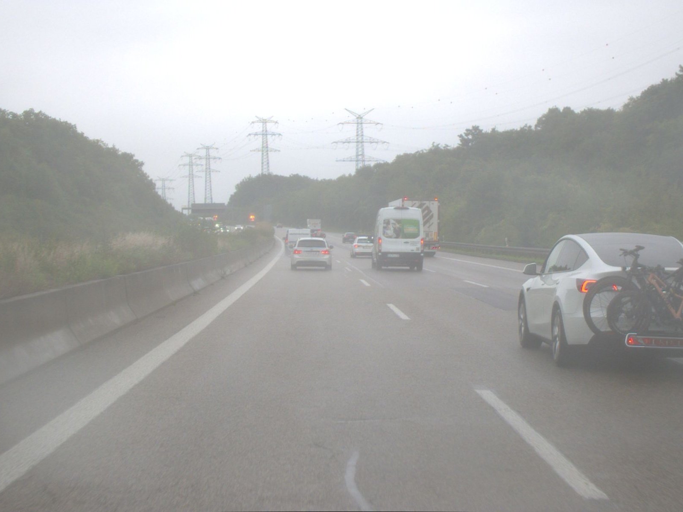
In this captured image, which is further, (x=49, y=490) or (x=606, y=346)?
(x=606, y=346)

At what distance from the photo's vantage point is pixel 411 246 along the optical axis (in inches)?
2412

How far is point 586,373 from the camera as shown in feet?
49.5

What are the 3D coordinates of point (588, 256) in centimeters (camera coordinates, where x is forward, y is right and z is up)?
(1486, 251, -1)

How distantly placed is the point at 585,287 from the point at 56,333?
627 cm

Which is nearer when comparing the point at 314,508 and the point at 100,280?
the point at 314,508

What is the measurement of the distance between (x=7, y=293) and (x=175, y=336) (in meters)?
7.37

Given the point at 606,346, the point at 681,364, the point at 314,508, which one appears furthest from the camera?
the point at 606,346

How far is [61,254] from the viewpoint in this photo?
73.4 feet

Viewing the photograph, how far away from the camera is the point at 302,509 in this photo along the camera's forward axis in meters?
8.25

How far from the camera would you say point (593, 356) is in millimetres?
15181

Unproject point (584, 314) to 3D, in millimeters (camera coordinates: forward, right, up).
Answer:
(16227, 2689, -643)

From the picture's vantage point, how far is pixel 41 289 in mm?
17186

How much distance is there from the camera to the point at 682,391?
14691mm

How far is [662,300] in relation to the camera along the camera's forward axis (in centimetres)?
1506

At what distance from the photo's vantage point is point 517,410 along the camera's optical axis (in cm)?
1331

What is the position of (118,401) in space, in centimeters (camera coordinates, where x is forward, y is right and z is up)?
(1356, -207, -134)

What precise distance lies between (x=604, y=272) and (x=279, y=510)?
7556 mm

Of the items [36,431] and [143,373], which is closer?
[36,431]

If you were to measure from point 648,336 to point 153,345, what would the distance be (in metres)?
7.57

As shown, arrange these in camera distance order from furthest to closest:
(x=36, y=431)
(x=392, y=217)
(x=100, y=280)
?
(x=392, y=217) → (x=100, y=280) → (x=36, y=431)

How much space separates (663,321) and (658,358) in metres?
0.39

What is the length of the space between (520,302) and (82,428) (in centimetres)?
538
